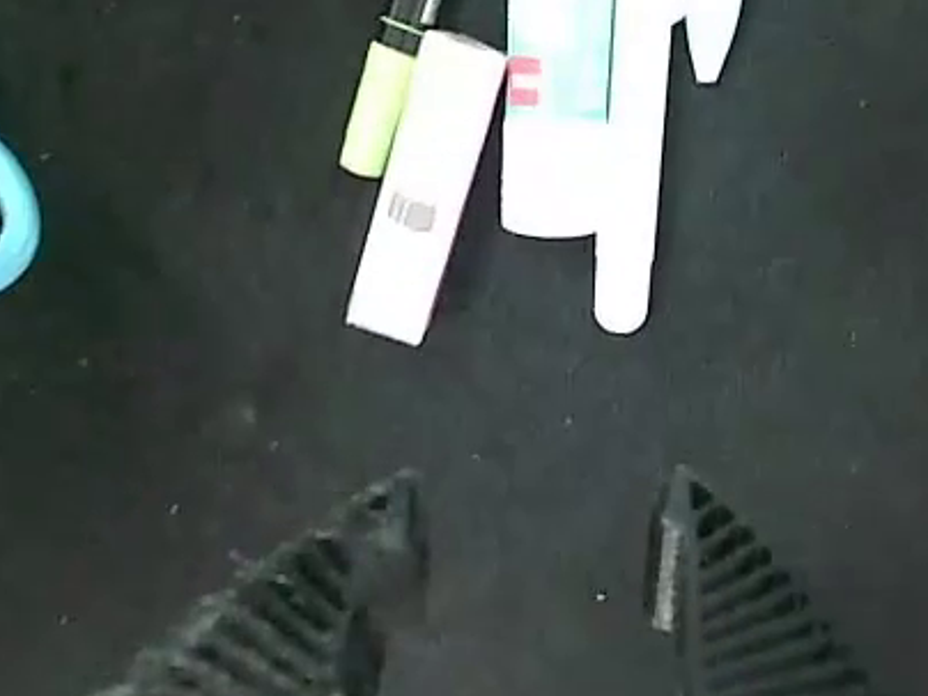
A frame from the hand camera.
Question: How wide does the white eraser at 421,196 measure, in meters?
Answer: 0.017

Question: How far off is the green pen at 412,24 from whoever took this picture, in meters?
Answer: 0.207

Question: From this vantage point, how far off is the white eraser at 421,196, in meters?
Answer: 0.210

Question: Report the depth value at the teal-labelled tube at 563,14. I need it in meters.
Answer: 0.202

